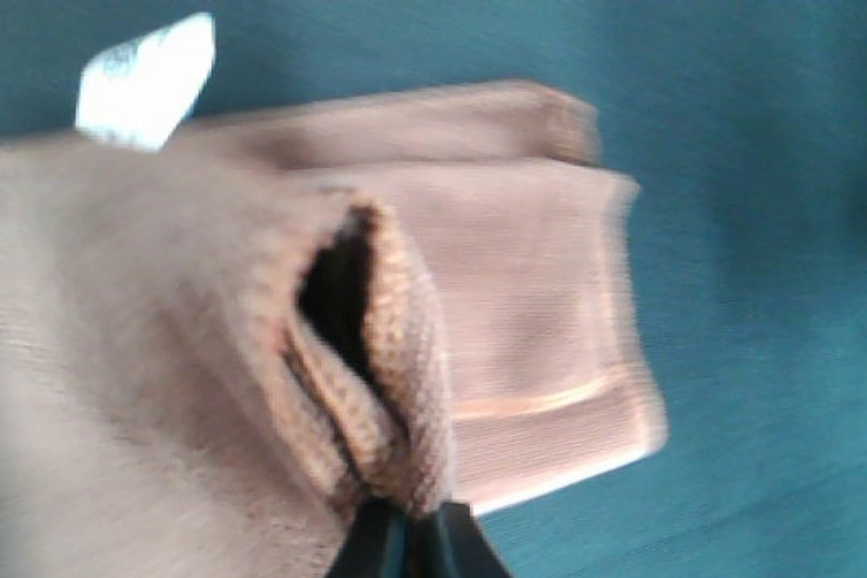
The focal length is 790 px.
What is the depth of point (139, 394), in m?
0.203
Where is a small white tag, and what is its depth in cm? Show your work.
Position in the image: (144, 73)
Endpoints: (75, 122), (211, 67)
Span in the image = sqrt((211 - 75)^2 + (122 - 67)^2) = 147 px
Real span: about 3.9 cm
Distance = focal length * real span / span in the image = 790 * 3.9 / 147 = 21.0 cm
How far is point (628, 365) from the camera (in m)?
0.279
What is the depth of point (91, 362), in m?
0.202
